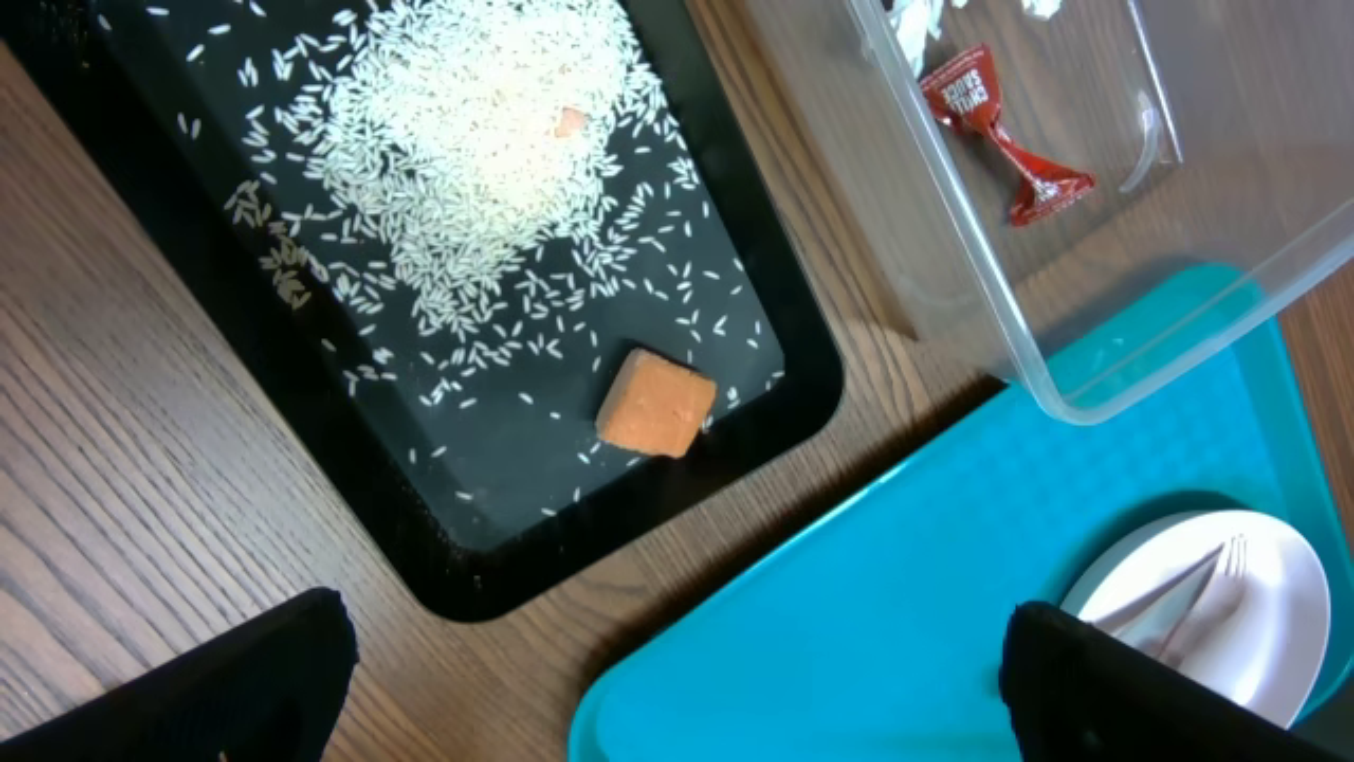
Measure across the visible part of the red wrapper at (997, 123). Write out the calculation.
Actual span ≈ 8.0 cm
Endpoints: (952, 60), (1060, 210)
Span in pixels = sqrt((1060 - 952)^2 + (210 - 60)^2) = 185 px
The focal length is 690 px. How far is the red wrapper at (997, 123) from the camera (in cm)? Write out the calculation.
Depth = focal length * actual span / span in pixels = 690 * 8.0 / 185 = 29.8 cm
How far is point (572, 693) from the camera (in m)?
0.32
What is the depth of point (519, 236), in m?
0.27
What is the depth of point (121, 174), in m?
0.21
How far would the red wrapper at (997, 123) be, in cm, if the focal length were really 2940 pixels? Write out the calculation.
Depth = focal length * actual span / span in pixels = 2940 * 8.0 / 185 = 127.1 cm
